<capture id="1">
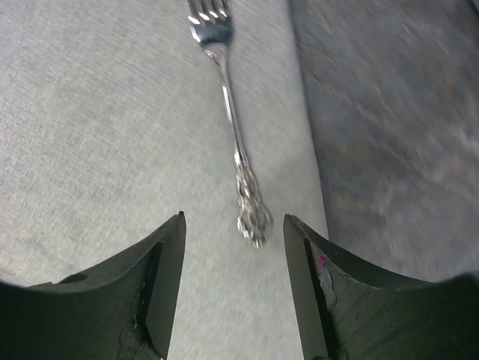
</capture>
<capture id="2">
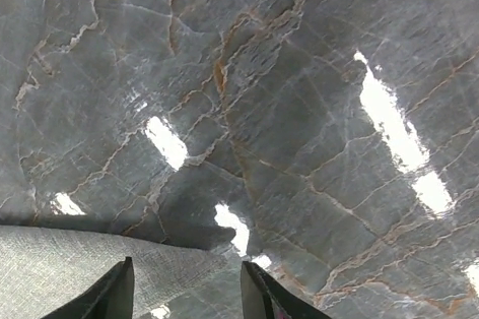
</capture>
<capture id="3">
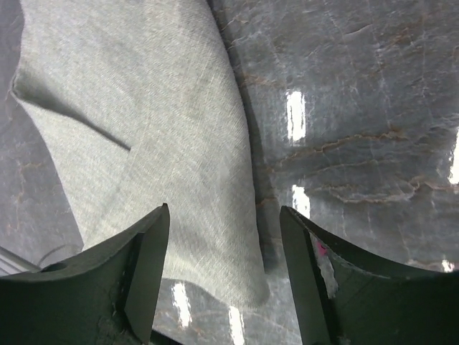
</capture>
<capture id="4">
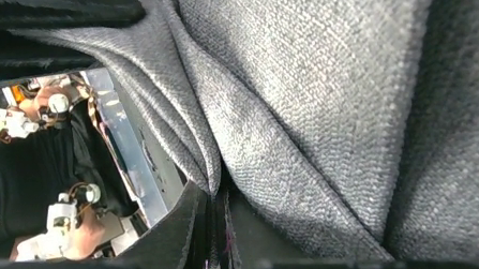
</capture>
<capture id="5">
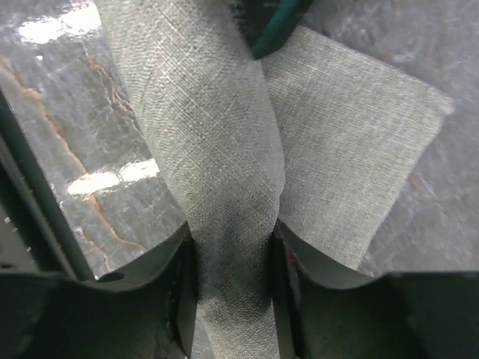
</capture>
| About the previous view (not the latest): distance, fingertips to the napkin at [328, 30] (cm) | 9.0 |
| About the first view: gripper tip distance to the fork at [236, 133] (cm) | 7.9 |
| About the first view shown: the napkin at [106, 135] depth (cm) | 21.5 |
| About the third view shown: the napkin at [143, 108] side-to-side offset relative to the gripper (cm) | 6.0 to the left |
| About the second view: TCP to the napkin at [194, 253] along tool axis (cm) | 1.4 |
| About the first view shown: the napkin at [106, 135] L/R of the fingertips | left |
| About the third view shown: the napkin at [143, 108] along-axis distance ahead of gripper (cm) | 9.0 |
